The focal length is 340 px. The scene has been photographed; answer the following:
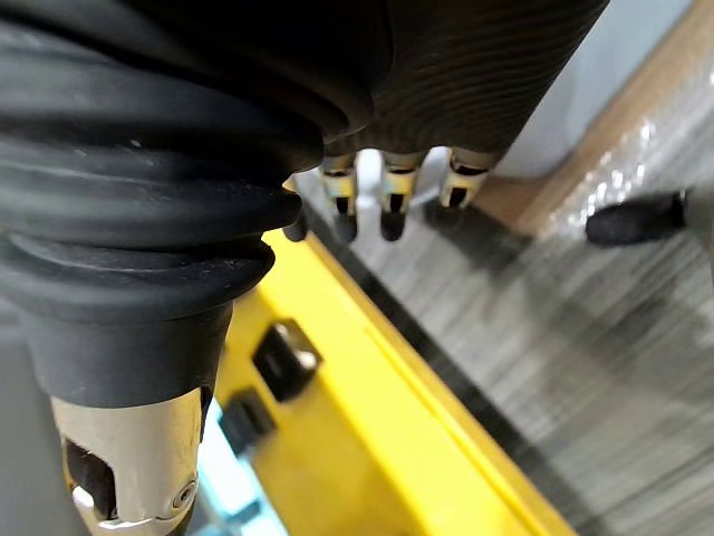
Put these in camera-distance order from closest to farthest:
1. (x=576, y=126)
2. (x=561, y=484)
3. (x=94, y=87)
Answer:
(x=94, y=87)
(x=576, y=126)
(x=561, y=484)

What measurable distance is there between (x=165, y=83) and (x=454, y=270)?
2.037ft

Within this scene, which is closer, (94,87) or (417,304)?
(94,87)

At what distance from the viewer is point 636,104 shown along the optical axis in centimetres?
42.5

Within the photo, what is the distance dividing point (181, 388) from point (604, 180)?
0.600 metres

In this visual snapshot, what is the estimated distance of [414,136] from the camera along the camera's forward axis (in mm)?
90

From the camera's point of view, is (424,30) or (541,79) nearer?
(424,30)

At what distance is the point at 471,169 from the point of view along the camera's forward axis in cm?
11.3

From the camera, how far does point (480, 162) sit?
4.27 inches

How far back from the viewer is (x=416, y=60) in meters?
0.063

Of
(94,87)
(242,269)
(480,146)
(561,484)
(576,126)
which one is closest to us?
(94,87)

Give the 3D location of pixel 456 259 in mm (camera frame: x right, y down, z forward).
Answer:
(196, -41, 622)

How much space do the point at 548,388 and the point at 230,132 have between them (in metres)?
0.628

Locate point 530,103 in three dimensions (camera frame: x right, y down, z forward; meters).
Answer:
(0.044, -0.044, 0.084)

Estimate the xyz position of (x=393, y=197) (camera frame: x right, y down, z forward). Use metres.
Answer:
(0.019, -0.037, 0.147)

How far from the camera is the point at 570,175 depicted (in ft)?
1.562

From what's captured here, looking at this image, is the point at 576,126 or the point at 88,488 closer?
the point at 88,488

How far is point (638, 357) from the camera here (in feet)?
1.567

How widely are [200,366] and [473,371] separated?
0.619 m

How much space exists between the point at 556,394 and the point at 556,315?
12.6cm

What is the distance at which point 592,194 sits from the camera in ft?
1.623

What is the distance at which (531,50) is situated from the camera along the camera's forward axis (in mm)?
67
